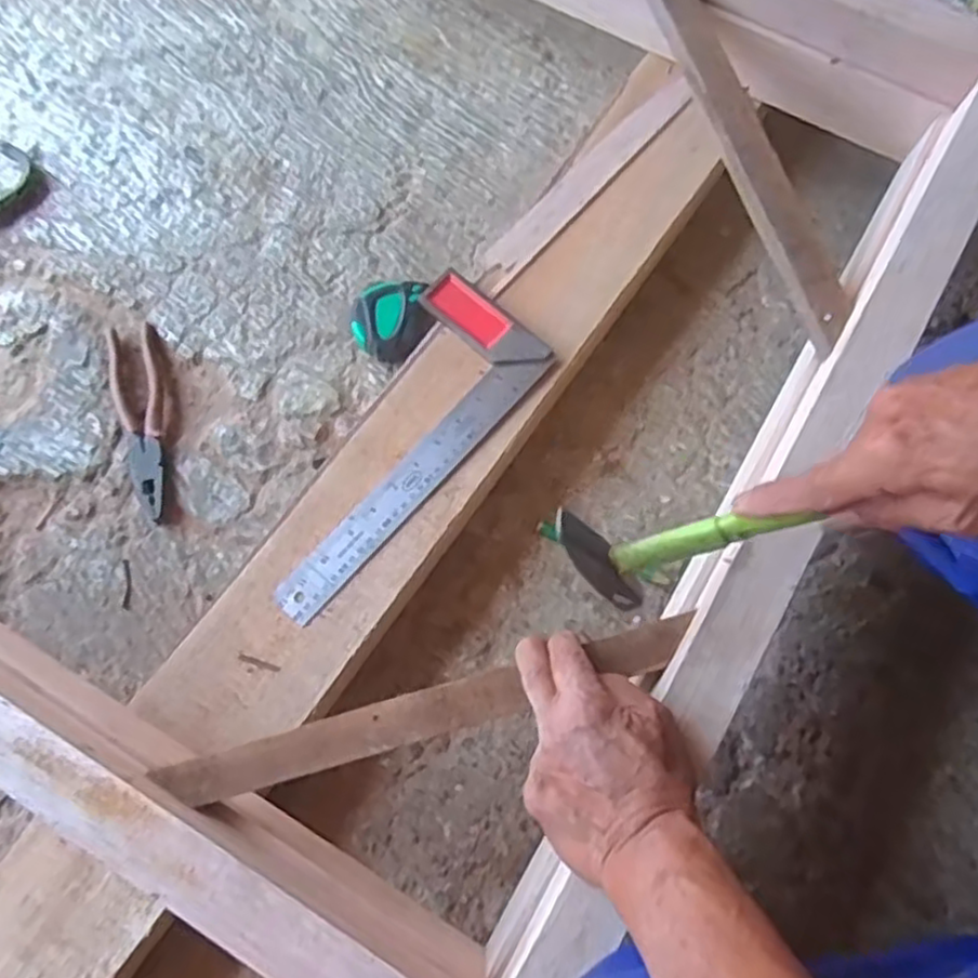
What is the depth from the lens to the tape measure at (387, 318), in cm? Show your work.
Opposite edges: (392, 281), (392, 366)
Actual size across the view ≈ 7.8 cm
Size in pixels = 366 - 281 = 85 px
Focal length ≈ 770 px
Distance from the camera = focal length · actual size / size in pixels = 770 · 7.8 / 85 = 70.7 cm
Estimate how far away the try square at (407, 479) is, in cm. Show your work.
Opposite edges: (515, 318), (278, 604)
Actual size across the view ≈ 30.5 cm
Size in pixels = √((515 - 278)² + (604 - 318)²) = 371 px
Distance from the camera = focal length · actual size / size in pixels = 770 · 30.5 / 371 = 63.3 cm
